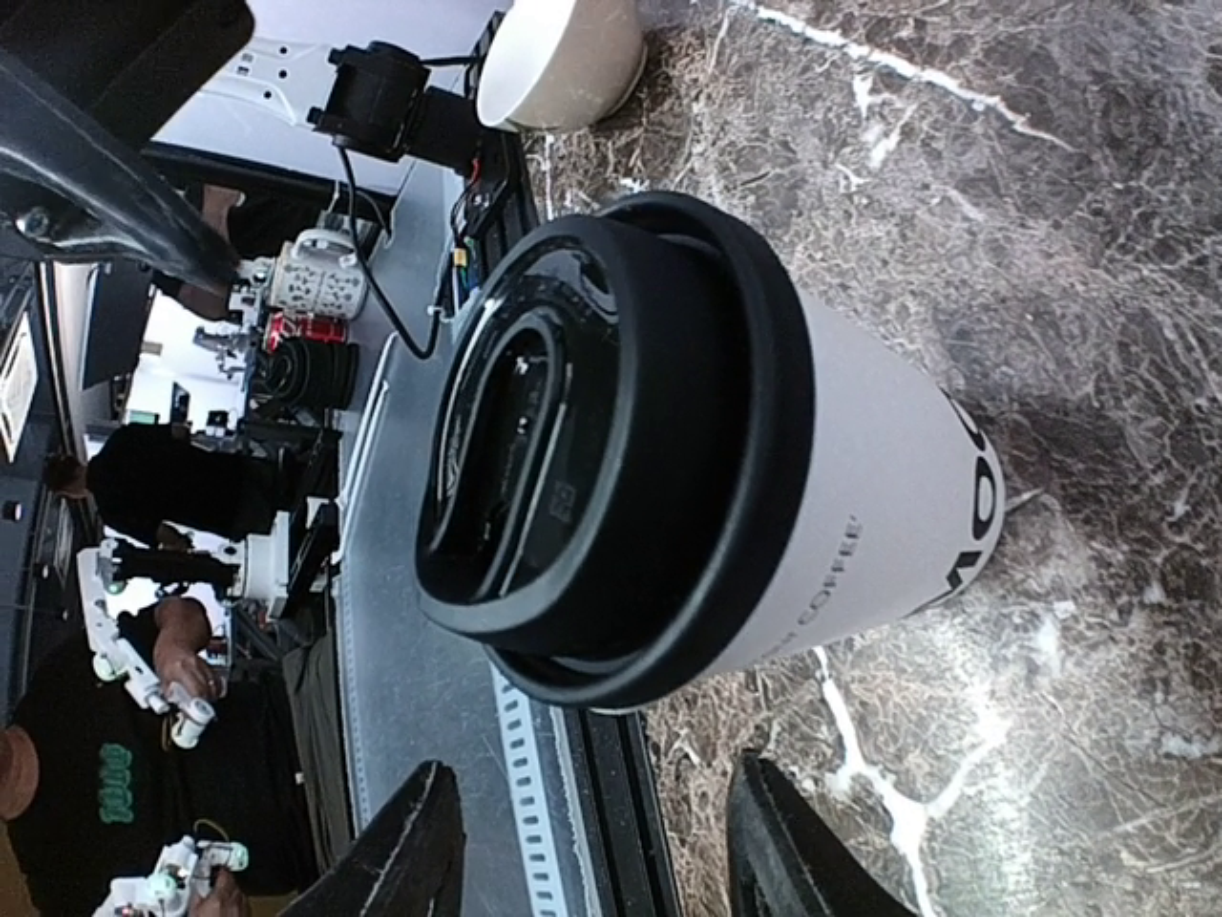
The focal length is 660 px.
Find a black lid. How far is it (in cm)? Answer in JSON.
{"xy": [592, 430], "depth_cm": 8.5}
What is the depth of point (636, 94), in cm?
32.6
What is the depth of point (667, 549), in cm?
8.2
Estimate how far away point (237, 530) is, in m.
2.319
